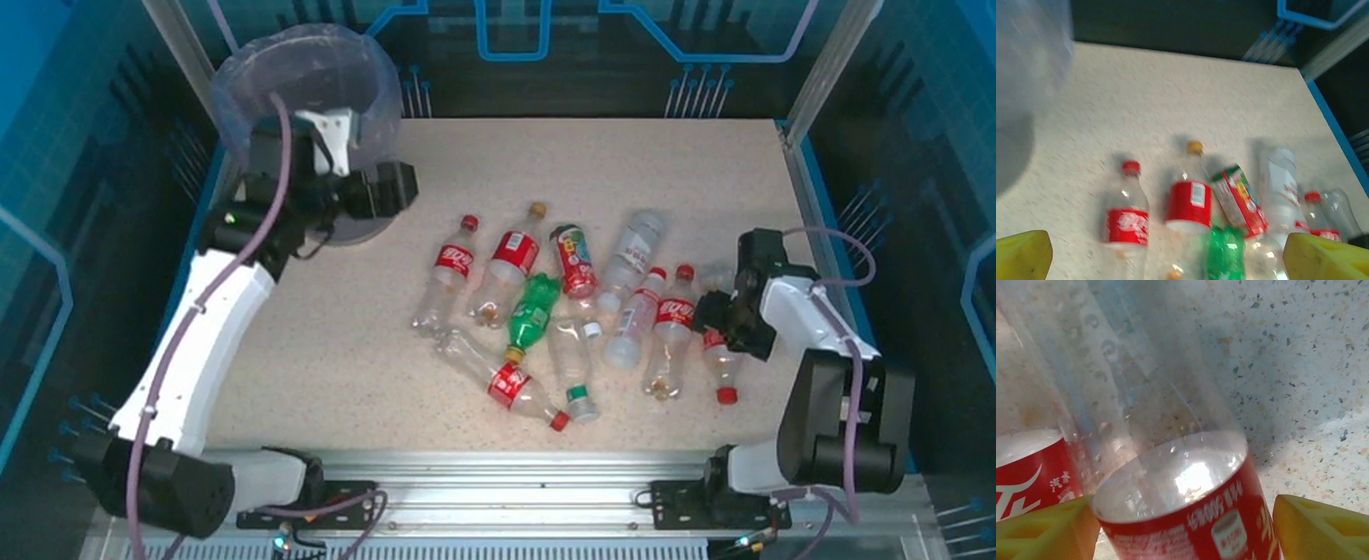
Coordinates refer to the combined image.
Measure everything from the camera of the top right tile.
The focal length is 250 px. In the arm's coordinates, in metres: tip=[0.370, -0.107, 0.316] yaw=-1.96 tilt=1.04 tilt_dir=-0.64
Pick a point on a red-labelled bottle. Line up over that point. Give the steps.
Red-labelled bottle: at (1126, 225)
Spot straight below the gripper: (1081, 279)
Gap right in the picture ~ 0.041 m
Gap up in the picture ~ 0.063 m
Picture right, in the arm's axes = (cos(yaw), sin(yaw)) = (cos(-1.96), sin(-1.96)) = (-0.379, -0.925)
Picture up, in the arm's axes = (-sin(yaw), cos(yaw)) = (0.925, -0.379)
Move = gap right * picture right + gap up * picture up = 0.041 * (-0.379, -0.925) + 0.063 * (0.925, -0.379) = (0.043, -0.062) m
New position = tip + move = (0.370, -0.107) + (0.043, -0.062) = (0.413, -0.169) m
Length of the move = sqrt(0.043**2 + (-0.062)**2) = 0.075 m
Lined up before moving (within 0.02 m)? 0.075 >= 0.02, so no
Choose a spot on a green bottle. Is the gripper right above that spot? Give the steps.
Green bottle: at (1224, 266)
Spot straight below the gripper: (1081, 279)
Gap right in the picture ~ 0.193 m
Gap up in the picture ~ 0.020 m
Picture right, in the arm's axes = (cos(yaw), sin(yaw)) = (cos(-1.96), sin(-1.96)) = (-0.379, -0.925)
Picture up, in the arm's axes = (-sin(yaw), cos(yaw)) = (0.925, -0.379)
Move = gap right * picture right + gap up * picture up = 0.193 * (-0.379, -0.925) + 0.020 * (0.925, -0.379) = (-0.055, -0.186) m
New position = tip + move = (0.370, -0.107) + (-0.055, -0.186) = (0.315, -0.293) m
Length of the move = sqrt((-0.055)**2 + (-0.186)**2) = 0.194 m
Lined up (within 0.02 m)? 0.194 >= 0.02, so no
